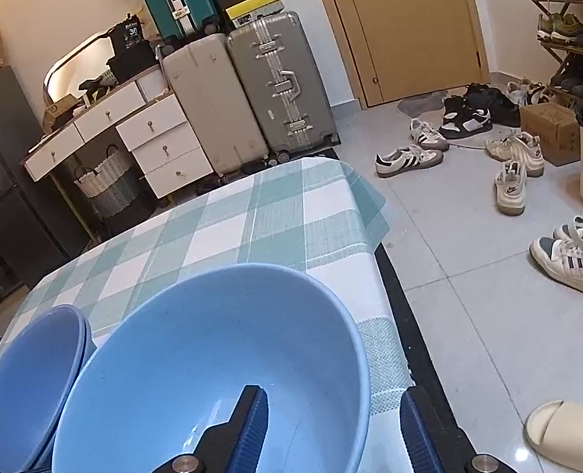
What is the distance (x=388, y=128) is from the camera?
204.8 centimetres

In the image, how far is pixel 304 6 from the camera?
81.92 inches

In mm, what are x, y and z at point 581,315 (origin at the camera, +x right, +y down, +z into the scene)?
(743, 166, 688)

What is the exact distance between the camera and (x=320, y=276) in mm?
349

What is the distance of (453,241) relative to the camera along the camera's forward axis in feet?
3.568

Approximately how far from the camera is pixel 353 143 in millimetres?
2002

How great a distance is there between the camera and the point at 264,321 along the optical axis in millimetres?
223

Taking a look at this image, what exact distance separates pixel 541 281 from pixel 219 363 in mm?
953

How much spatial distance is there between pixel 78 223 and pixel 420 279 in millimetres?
2411

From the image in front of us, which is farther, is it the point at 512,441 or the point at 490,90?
the point at 490,90

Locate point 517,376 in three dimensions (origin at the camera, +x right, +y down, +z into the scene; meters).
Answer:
(0.512, 0.301, 0.653)

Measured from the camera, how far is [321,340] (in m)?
0.188

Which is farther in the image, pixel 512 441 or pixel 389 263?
pixel 389 263

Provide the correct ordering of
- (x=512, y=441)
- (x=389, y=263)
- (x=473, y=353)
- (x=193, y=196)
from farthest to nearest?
1. (x=193, y=196)
2. (x=389, y=263)
3. (x=473, y=353)
4. (x=512, y=441)

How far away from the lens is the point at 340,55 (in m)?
2.292

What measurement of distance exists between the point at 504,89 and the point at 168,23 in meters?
1.981

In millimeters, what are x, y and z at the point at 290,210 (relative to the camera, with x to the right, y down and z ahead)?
(-2, -35, 481)

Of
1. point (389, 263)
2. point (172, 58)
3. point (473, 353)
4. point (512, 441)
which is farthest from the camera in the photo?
point (172, 58)

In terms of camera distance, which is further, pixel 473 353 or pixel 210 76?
pixel 210 76

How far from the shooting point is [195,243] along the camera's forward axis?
51.0 cm

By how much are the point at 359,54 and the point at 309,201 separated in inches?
88.41

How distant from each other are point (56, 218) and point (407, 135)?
2.353m

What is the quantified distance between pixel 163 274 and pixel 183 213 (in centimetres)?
17.2
